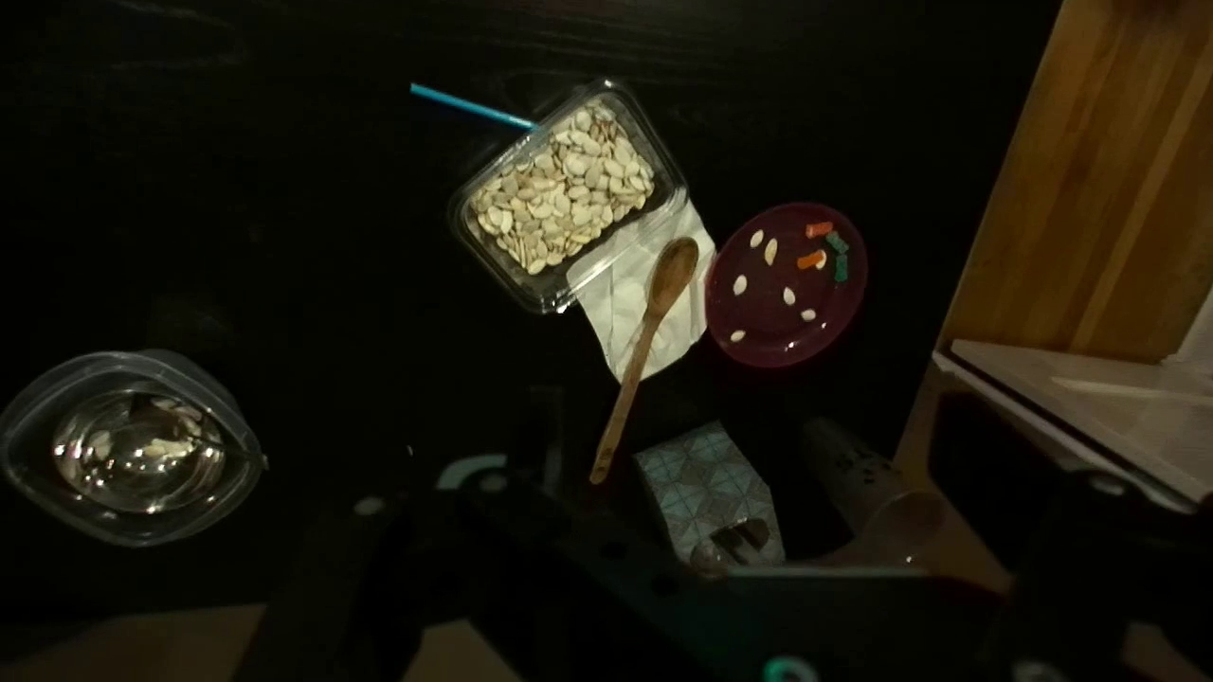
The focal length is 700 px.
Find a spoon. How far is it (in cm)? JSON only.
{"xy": [644, 343], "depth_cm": 73.3}
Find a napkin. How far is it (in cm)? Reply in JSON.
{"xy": [621, 294], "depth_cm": 70.3}
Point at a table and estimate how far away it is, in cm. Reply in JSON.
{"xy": [332, 238], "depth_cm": 60.7}
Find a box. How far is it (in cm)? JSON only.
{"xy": [706, 483], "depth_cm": 75.3}
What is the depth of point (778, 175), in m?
0.69
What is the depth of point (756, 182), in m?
0.69
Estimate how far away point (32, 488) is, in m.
0.55
